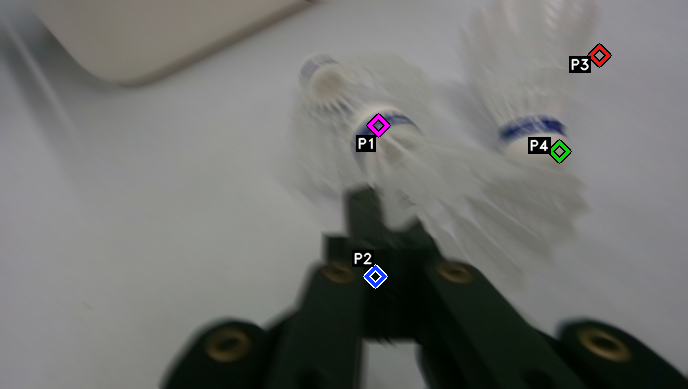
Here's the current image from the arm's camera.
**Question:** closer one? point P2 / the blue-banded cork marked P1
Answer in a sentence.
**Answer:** In the depth comparison of point P2 and the blue-banded cork marked P1, the closer one is point P2.

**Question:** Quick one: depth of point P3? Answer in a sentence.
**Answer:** From the viewpoint of this photo, point P3 is 21.3 centimetres away.

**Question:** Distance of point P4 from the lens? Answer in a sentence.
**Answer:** The picture puts point P4 at a depth of 14.5 centimetres.

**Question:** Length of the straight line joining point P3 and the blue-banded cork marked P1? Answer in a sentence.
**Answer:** The distance from point P3 to the blue-banded cork marked P1 is 18.3 centimetres.

